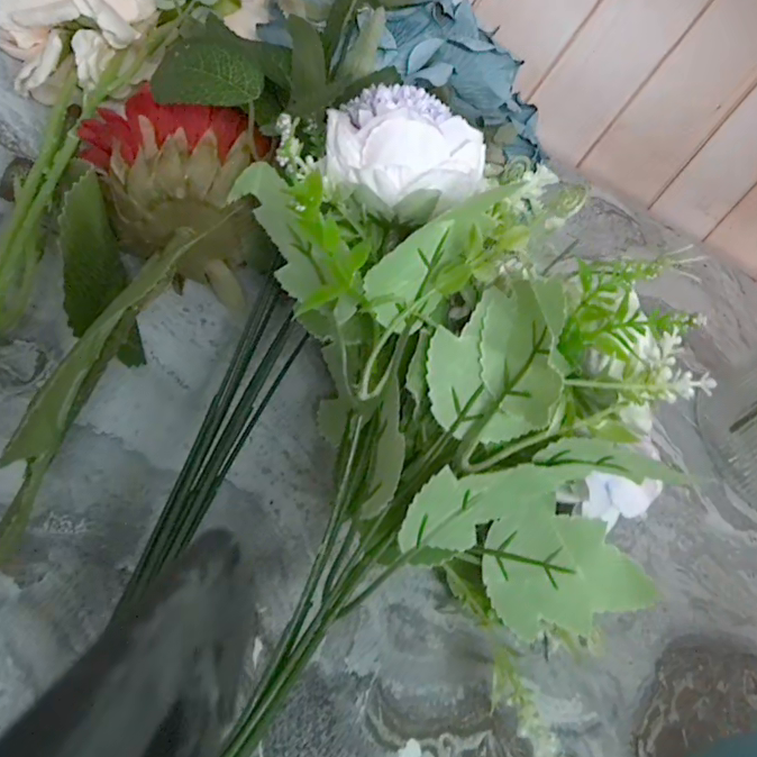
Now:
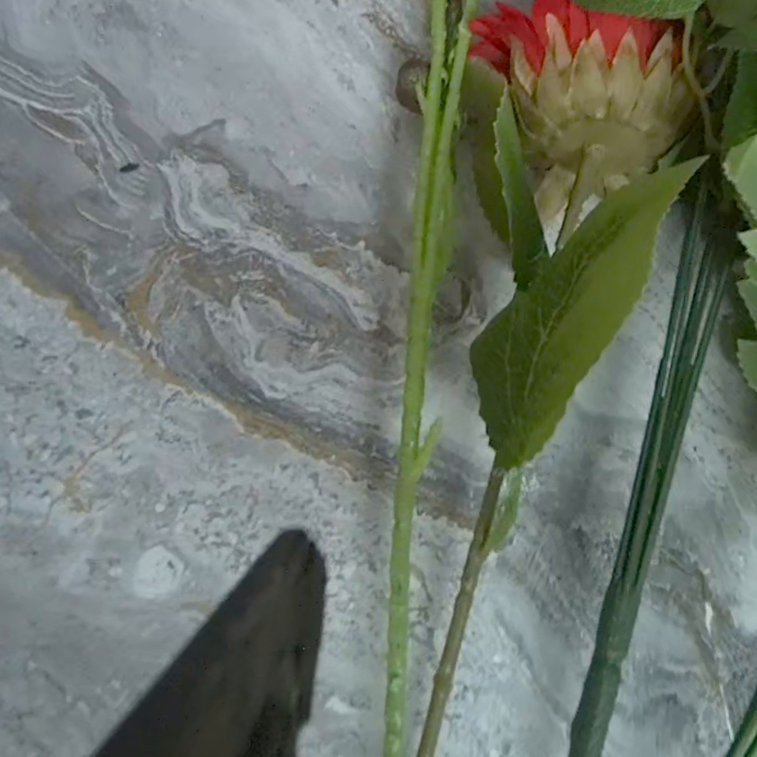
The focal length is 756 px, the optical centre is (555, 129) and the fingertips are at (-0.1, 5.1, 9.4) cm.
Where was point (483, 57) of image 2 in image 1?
[88, 158]
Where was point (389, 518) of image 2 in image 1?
out of view
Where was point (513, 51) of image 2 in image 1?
[114, 150]
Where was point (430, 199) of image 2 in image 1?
[2, 266]
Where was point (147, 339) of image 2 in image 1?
out of view
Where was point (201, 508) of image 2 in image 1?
out of view
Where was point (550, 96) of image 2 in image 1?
[138, 181]
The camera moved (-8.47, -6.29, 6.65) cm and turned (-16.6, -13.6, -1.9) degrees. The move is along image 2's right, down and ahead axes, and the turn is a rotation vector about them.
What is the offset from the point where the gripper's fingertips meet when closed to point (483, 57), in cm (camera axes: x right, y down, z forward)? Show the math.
Match in image 1: (88, 158)
Lens distortion: small
Corrected for the turn = (88, 158) rotated by (16.6, 13.6, 1.9) degrees = (301, -69)
Disparity in x = 301 - 483 = -182 px
Pixels from centre = 301 - 555 = -254 px
Depth = (focal length × move right - pixels from centre × move ahead) / disparity = (756 × (-8.47) - (-254) × 6.65) / (-182) = (-6403.32 - (-1689.1)) / (-182) = -4714.22 / (-182) = 25.9 cm
Right of the camera ≈ -2.5 cm
Down from the camera ≈ -2.3 cm
From the fingertips = (right, down, depth) - fingertips = (-2.5, -2.3, 25.9) - (-0.1, 5.1, 9.4) = (-2.4, -7.4, 16.5) cm
Between the fingers? no
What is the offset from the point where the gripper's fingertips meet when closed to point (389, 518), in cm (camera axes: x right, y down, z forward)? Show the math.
Match in image 1: out of view, so can't triangulate
Estimated depth ≈ 20.6 cm
Right of the camera ≈ -4.5 cm
Down from the camera ≈ 9.9 cm
From the fingertips = (right, down, depth) - fingertips = (-4.5, 9.9, 20.6) - (-0.1, 5.1, 9.4) = (-4.4, 4.8, 11.2) cm
Between the fingers? no
